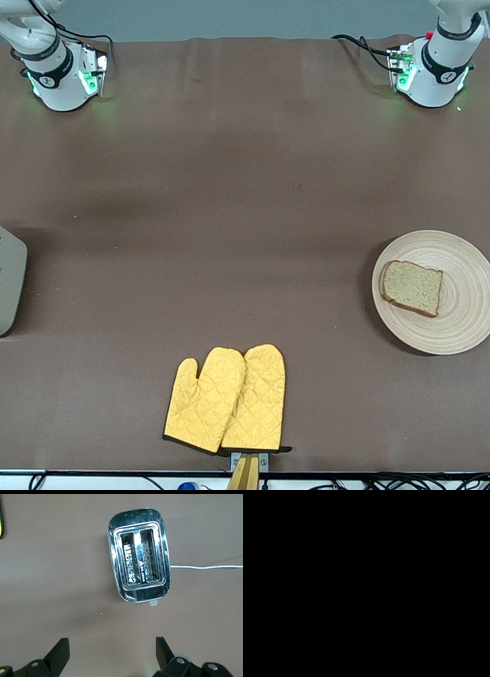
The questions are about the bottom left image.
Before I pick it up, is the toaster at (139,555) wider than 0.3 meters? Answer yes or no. no
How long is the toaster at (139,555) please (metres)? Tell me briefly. Around 0.244 meters long.
